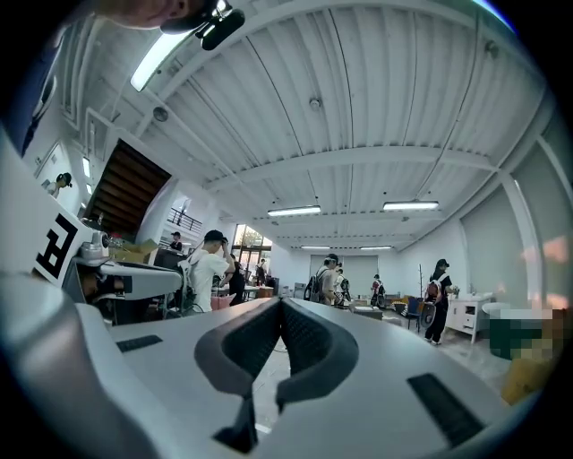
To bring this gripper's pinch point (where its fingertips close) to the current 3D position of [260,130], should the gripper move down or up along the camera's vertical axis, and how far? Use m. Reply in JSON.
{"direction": "up", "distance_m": 1.369}

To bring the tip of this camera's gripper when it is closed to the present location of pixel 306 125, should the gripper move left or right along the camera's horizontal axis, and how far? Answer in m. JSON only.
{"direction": "right", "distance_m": 0.299}

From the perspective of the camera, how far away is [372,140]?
4.582 ft

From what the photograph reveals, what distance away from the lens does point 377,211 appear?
9.521 feet

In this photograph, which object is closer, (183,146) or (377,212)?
(183,146)

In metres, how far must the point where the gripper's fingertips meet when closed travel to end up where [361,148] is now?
2.139

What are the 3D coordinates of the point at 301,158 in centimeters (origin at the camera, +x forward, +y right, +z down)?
(186.8, 27.1, -107.0)

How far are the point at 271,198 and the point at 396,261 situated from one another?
17.548 ft

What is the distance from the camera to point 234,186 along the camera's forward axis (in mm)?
2767

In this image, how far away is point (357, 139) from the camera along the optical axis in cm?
144.7

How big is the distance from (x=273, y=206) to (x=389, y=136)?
2.723 meters

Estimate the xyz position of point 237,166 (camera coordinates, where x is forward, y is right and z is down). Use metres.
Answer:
(2.209, -0.806, -1.131)

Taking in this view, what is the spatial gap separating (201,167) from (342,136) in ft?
8.024

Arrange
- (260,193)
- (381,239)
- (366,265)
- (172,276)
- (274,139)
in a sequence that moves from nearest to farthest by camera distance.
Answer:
(172,276)
(274,139)
(260,193)
(381,239)
(366,265)

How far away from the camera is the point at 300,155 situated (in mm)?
1877

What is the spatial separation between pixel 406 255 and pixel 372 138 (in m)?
5.258

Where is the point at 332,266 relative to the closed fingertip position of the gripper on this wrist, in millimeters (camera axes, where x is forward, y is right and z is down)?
(1932, 795, 532)

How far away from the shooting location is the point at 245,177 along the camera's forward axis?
2.230 metres

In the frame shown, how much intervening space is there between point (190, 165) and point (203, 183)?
485 millimetres

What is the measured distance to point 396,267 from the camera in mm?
4354

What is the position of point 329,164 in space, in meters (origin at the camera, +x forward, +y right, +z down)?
(1.704, 0.633, -0.902)

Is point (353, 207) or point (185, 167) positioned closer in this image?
point (185, 167)

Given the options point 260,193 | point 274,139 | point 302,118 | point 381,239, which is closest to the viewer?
point 302,118

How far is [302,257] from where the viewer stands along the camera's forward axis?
18.583 feet

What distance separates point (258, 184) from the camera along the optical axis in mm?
2616

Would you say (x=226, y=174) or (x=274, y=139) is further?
(x=226, y=174)

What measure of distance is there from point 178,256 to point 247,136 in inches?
94.49
